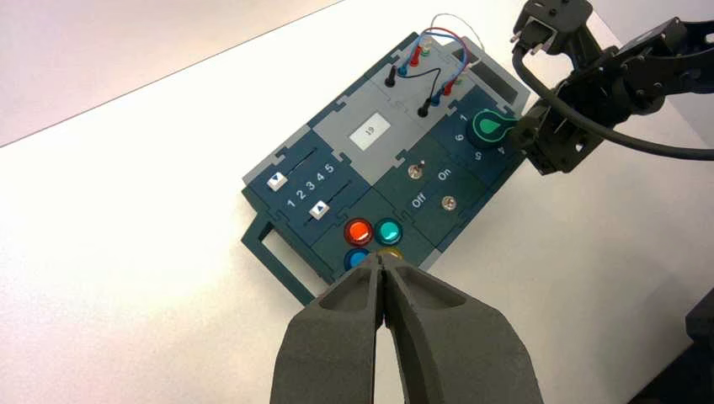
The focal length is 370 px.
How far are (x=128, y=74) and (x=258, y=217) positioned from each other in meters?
0.30

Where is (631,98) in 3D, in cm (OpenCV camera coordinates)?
(22.1, -8.4, 29.0)

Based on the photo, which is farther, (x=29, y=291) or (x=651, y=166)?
(x=651, y=166)

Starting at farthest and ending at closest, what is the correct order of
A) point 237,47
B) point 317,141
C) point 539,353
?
point 237,47 → point 539,353 → point 317,141

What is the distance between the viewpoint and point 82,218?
1.513 ft

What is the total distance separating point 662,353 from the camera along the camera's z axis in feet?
1.61

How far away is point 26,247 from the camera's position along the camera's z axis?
44.7 centimetres

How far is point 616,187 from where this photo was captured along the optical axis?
0.54 metres

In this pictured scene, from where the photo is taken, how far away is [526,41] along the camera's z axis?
0.29 m

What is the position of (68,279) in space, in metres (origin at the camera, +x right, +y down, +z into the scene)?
(-0.353, 0.094, 0.444)

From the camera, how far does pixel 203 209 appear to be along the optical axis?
1.569 feet

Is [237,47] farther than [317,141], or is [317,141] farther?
[237,47]

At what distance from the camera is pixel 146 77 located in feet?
1.70

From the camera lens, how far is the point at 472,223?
50.9 centimetres

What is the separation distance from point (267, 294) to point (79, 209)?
265 millimetres

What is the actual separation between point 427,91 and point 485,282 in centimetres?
26.4

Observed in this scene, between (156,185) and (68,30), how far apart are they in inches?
8.21

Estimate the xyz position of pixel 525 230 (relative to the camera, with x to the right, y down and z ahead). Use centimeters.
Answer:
(24.1, 3.9, 51.4)

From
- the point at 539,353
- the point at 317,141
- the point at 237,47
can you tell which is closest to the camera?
the point at 317,141

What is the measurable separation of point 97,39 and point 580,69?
0.55m

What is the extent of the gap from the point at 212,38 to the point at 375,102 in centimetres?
26.6

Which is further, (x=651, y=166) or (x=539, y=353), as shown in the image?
(x=651, y=166)

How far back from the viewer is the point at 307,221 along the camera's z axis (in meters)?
0.40
